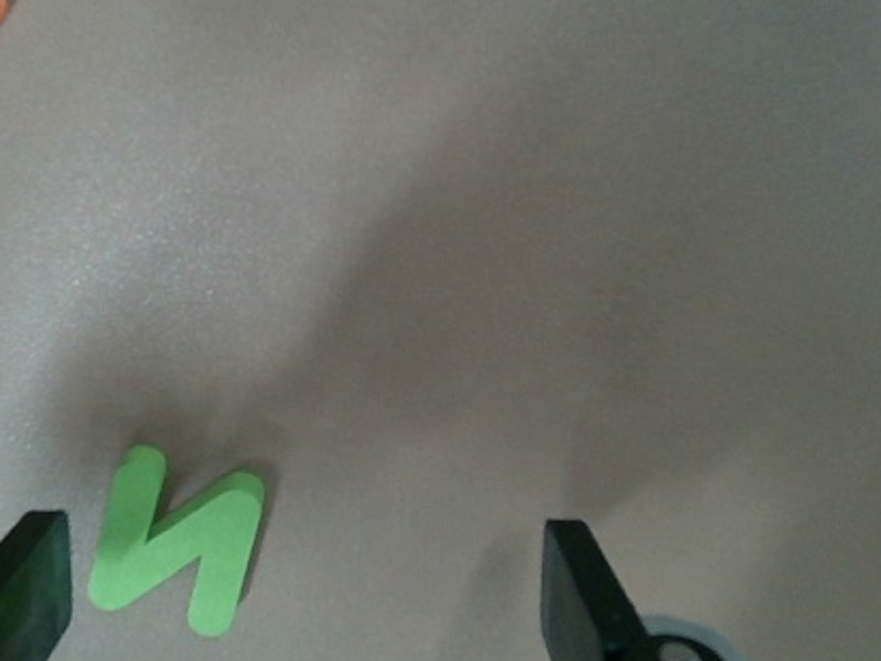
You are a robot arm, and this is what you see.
Looking at this frame, how far are the fingertips from the chunky green foam letter at x=141, y=553? A rough figure will do.
About 33 millimeters
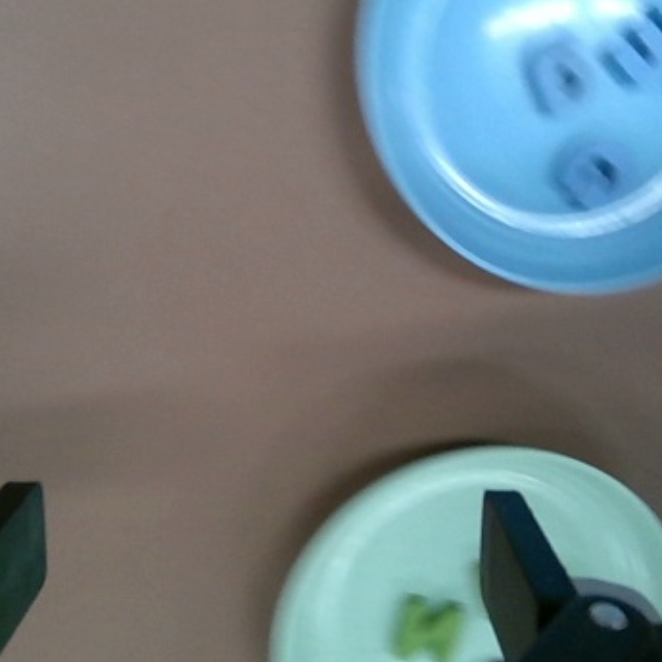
Looking at this frame, how far are the fingertips from the mint green plate at x=401, y=542? A rough figure will do.
About 218 millimeters
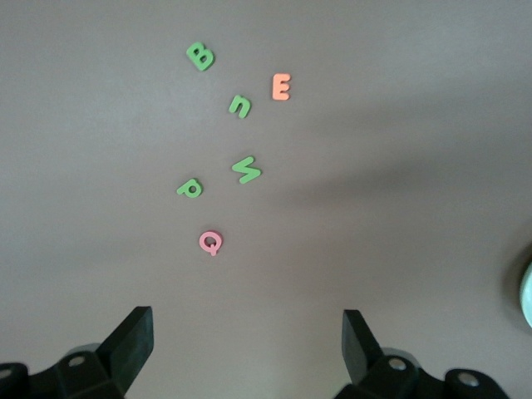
Looking at this frame, how far are the fingertips from the orange letter at x=279, y=78? A rough figure will do.
About 332 millimeters
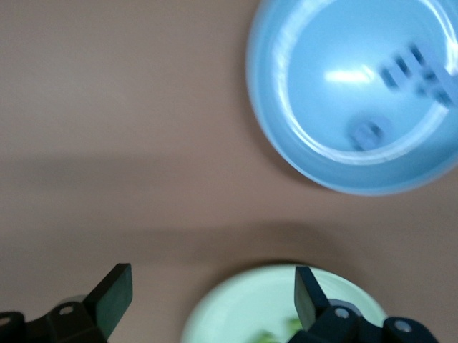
Looking at this frame, how far are the fingertips from the blue plate at x=358, y=136? A rough figure will do.
About 170 millimeters
